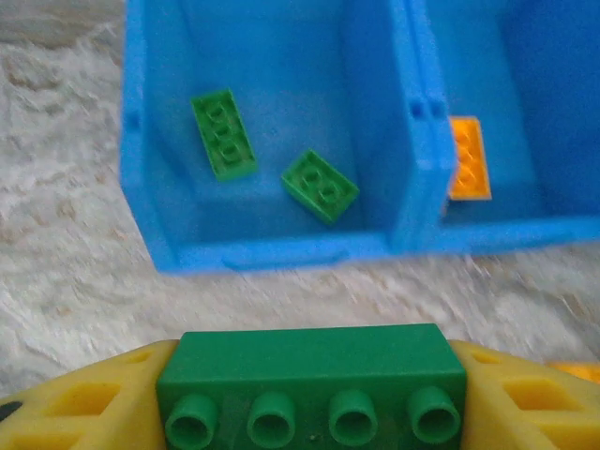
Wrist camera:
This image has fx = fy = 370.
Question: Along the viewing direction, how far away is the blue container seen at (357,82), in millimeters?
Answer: 270 millimeters

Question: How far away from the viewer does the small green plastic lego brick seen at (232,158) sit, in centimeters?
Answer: 26.9 centimeters

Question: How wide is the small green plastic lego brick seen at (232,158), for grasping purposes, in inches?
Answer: 1.3 inches

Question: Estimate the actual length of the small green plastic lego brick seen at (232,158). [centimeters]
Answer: 6.6 centimeters

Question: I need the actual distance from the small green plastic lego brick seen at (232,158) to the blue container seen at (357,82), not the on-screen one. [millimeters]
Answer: 108 millimeters

